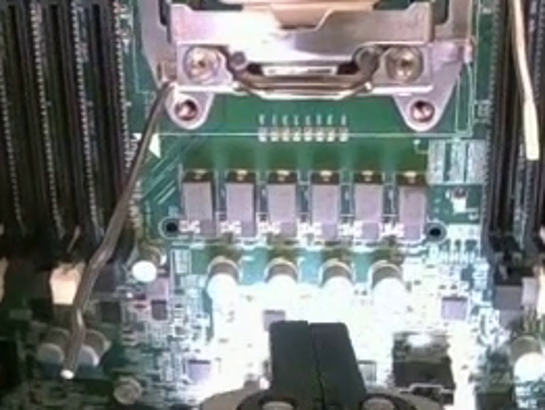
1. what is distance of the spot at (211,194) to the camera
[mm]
about 201 millimetres
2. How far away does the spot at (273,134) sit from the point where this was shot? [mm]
about 198 millimetres
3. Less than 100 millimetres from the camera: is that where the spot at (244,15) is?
no
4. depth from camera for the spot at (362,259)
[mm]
about 210 millimetres
